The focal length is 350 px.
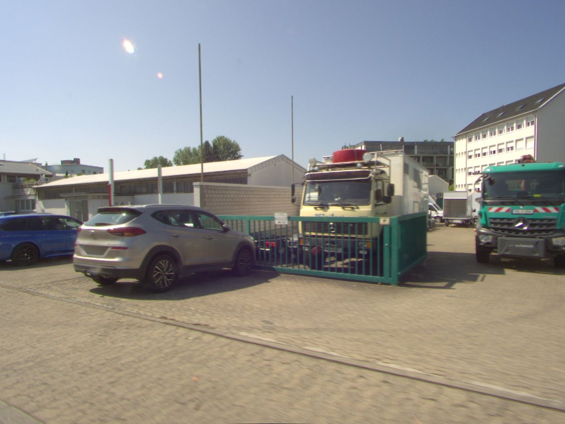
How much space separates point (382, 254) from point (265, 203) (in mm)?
6138

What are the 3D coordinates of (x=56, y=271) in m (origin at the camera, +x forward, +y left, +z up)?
(8.50, 5.69, -1.45)

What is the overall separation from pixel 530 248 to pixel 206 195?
975cm

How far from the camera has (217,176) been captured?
22843 mm

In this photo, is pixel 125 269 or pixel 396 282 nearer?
pixel 125 269

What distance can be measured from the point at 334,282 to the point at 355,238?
1.24 m

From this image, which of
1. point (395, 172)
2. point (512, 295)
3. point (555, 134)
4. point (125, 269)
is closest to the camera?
point (125, 269)

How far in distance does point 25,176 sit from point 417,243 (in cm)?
4620

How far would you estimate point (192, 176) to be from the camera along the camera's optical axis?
23.9 meters

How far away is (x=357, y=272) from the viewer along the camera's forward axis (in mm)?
10184

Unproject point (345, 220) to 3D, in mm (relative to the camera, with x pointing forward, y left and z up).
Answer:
(8377, -1503, -199)

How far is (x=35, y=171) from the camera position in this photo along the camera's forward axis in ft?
124

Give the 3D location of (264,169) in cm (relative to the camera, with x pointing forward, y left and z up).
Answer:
(2276, 120, 268)

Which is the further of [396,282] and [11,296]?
[396,282]

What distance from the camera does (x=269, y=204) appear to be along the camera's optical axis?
14424 mm

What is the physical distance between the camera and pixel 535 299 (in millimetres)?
6918

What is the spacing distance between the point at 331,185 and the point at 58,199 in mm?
31411

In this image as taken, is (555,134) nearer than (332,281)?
No

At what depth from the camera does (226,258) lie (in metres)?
8.05

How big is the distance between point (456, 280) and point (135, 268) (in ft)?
25.6

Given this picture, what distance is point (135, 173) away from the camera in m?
29.0

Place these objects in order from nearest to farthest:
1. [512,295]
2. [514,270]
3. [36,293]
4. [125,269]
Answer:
[125,269]
[36,293]
[512,295]
[514,270]

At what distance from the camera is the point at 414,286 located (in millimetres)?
8123
